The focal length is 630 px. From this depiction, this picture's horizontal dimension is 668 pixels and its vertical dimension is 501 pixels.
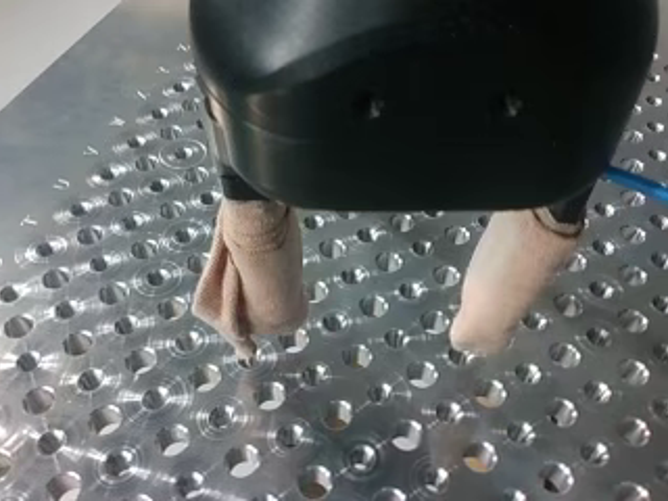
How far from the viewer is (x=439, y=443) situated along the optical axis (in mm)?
172

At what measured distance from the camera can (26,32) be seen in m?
0.311

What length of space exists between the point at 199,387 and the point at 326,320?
44 mm

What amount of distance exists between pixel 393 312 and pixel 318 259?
33 mm

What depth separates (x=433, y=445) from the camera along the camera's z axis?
0.172 meters

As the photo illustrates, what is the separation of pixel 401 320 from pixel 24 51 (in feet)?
0.734

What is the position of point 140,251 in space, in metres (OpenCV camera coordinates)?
(-0.066, 0.000, 0.218)

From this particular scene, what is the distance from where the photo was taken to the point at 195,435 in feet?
0.568

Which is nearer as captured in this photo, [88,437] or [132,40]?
[88,437]

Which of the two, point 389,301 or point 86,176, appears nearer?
point 389,301

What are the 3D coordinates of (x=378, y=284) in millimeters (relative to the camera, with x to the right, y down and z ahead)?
(15, 11, 209)

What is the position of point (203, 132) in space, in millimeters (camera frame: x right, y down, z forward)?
(-53, -48, 261)

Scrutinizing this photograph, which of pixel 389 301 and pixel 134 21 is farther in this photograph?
pixel 134 21

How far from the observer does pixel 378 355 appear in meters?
0.191

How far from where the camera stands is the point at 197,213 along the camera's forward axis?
23.0cm

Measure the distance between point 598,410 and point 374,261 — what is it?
83 mm

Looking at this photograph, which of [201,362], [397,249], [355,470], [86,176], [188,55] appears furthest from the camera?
[188,55]

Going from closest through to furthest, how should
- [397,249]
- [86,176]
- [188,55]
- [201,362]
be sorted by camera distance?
[201,362]
[397,249]
[86,176]
[188,55]

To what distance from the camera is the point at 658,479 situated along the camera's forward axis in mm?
167

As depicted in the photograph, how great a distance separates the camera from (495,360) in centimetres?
19.0

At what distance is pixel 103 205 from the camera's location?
9.13 inches

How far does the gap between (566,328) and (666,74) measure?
0.168 m

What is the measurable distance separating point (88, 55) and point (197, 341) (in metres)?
0.170
